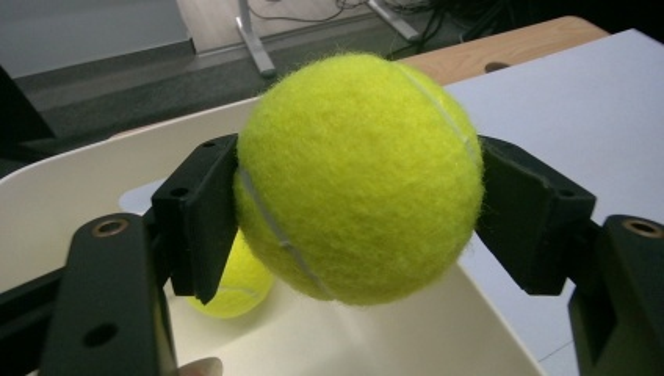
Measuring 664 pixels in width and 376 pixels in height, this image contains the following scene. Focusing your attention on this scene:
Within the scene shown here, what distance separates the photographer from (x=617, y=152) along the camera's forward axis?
38.4 centimetres

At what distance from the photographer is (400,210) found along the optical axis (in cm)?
8.0

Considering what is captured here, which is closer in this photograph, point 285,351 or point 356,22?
point 285,351

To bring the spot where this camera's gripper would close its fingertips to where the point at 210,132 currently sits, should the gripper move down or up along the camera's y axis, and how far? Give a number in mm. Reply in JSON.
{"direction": "up", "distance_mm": 28}

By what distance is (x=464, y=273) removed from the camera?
134mm

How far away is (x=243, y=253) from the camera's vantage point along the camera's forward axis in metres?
0.218

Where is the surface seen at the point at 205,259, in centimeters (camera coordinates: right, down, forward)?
(-3.0, 1.7, 8.1)

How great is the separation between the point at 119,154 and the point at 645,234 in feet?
0.682

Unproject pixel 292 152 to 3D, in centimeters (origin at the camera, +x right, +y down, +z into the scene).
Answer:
(-1.0, -0.9, 8.4)

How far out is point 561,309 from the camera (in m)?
0.271

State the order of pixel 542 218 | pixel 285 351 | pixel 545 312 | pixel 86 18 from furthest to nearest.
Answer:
pixel 86 18 > pixel 545 312 > pixel 285 351 > pixel 542 218

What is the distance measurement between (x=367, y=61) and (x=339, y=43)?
182.3cm

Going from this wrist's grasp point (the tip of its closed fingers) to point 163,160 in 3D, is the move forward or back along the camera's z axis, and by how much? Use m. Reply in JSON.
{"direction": "forward", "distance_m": 0.087}

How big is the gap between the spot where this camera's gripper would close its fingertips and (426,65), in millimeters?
464

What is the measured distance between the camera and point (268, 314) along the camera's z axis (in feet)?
0.854

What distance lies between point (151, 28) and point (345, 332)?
1715 millimetres

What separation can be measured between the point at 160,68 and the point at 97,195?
1641mm

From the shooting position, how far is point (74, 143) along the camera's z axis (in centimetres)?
128.7

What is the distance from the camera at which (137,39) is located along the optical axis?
59.84 inches

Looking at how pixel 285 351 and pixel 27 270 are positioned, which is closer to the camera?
pixel 27 270

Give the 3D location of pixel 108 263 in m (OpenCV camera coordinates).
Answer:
(-0.041, 0.014, 0.063)

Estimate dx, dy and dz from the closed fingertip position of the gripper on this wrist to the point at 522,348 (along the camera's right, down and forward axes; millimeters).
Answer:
(62, 61, 10)

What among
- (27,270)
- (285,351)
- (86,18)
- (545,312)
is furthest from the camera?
(86,18)

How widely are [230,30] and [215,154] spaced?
77.22 inches

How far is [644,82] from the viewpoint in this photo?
0.471m

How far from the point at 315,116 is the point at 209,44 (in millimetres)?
1878
